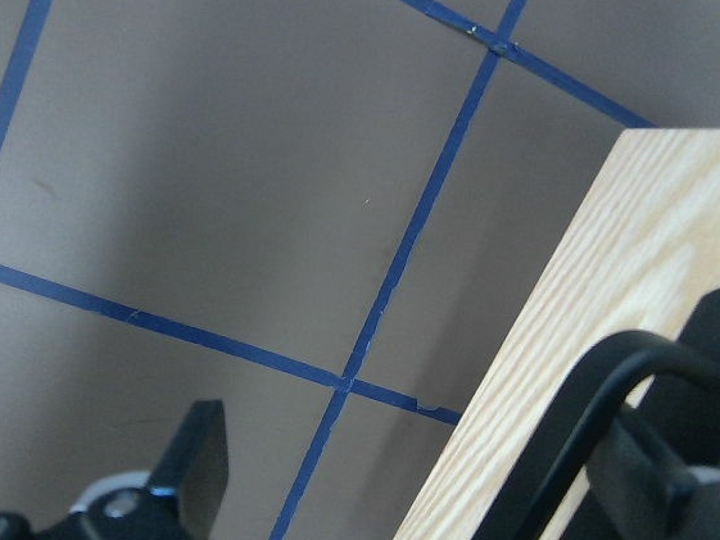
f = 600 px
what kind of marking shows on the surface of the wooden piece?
light wood grain lines

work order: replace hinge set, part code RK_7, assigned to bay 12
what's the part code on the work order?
RK_7

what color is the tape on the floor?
blue

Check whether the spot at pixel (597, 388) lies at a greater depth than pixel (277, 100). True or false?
false

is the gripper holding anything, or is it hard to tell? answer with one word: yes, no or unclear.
unclear

